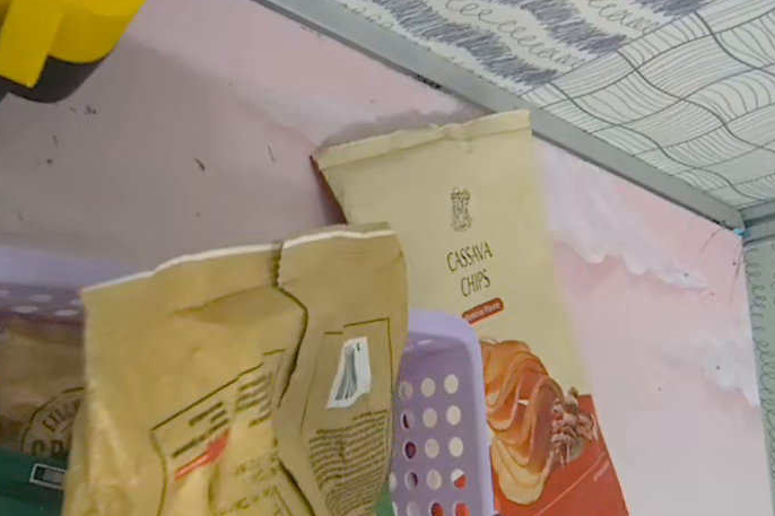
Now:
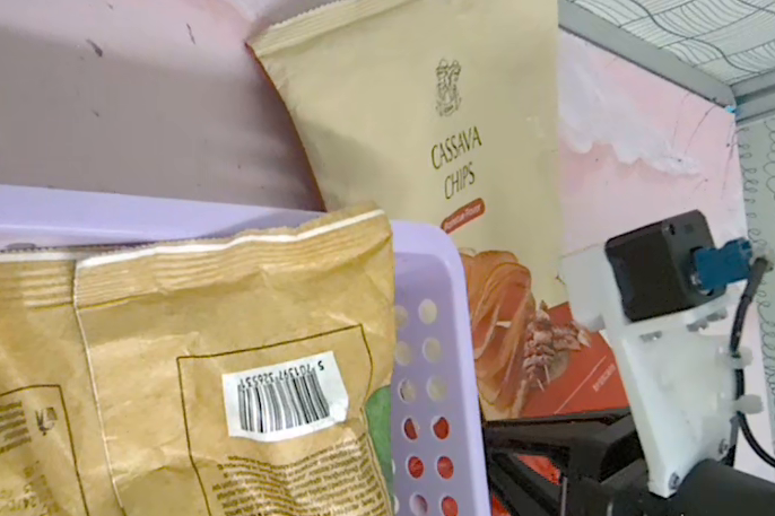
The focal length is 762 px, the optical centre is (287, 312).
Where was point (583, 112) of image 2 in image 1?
[596, 228]
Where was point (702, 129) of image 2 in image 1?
[708, 248]
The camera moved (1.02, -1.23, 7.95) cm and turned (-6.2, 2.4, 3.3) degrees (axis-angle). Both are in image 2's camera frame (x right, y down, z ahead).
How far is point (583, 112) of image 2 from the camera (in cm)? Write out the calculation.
Match in image 1: (596, 228)
Lens distortion: small, but non-square pixels can throw off triangulation
Depth by eye ≈ 54.7 cm
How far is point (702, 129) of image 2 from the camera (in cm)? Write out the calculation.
Match in image 1: (708, 248)
Lens distortion: small, but non-square pixels can throw off triangulation
Depth by eye ≈ 67.0 cm
